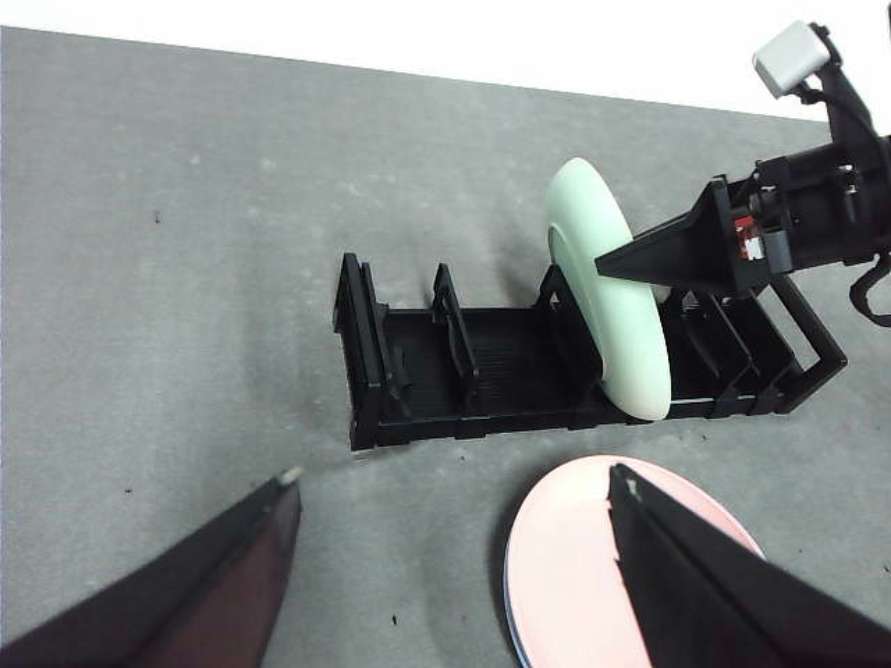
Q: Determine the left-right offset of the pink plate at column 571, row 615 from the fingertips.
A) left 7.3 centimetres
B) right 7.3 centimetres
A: B
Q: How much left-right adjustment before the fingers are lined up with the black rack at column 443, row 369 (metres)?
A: Left 0.011 metres.
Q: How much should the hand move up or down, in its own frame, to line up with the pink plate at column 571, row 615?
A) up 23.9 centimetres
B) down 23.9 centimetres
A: B
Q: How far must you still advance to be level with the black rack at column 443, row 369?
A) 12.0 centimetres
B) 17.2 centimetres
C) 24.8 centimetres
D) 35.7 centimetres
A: D
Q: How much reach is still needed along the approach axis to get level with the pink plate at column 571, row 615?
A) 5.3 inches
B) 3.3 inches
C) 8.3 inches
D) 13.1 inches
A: C
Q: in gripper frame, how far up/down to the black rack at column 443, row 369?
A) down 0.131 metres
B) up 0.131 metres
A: A
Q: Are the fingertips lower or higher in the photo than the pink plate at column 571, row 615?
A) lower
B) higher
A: B
